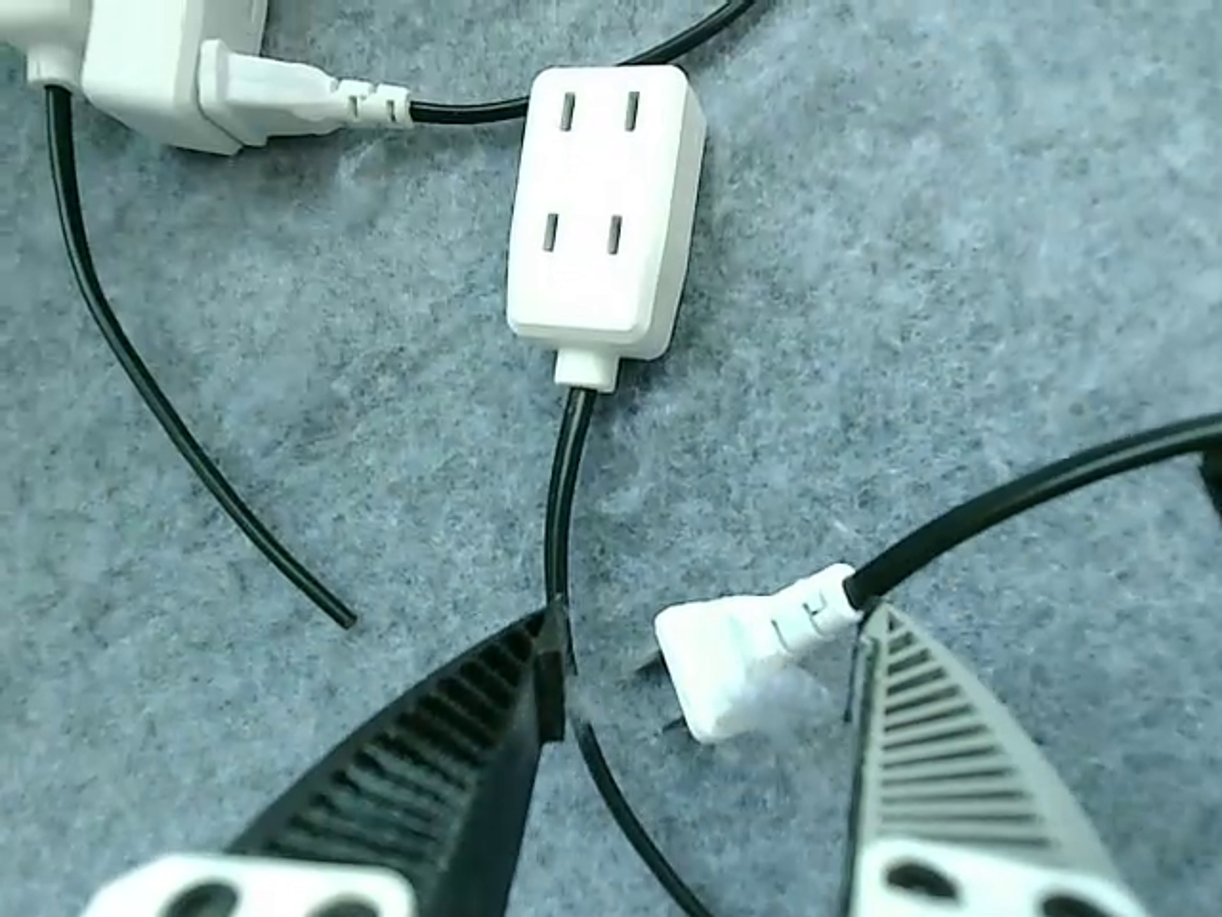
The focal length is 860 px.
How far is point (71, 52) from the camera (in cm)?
18.9
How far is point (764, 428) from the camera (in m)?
0.174
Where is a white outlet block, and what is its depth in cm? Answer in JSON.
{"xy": [602, 201], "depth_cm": 16.7}
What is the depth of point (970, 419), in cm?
16.6
